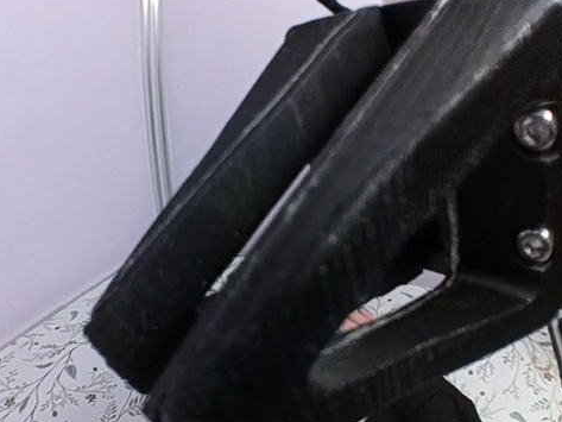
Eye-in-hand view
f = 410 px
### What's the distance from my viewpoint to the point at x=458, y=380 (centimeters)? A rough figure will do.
41

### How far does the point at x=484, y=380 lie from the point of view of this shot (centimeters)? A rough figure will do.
40

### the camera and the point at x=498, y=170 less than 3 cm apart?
no

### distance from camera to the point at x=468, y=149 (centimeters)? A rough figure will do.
5

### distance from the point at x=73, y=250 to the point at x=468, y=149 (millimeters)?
681

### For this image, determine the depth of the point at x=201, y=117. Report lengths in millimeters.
743

